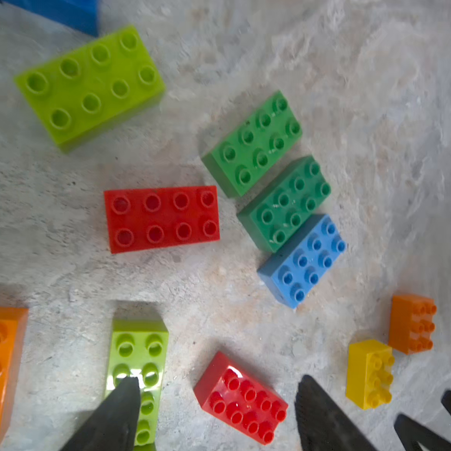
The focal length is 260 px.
Input: The light green brick seen at (86, 90) doesn't move. Which way, right or left, does the yellow lego brick seen at (370, 354) need to travel in the image to reach it?
A) right B) left
Output: B
Input: Seen from the wrist camera, is moving the blue brick seen at (294, 269) toward the orange brick seen at (414, 309) a move to the right or to the left?
A) left B) right
Output: B
Input: Camera-relative depth: does the light green brick seen at (86, 90) move closer or farther to get to the orange brick seen at (414, 309)?
A) closer B) farther
Output: B
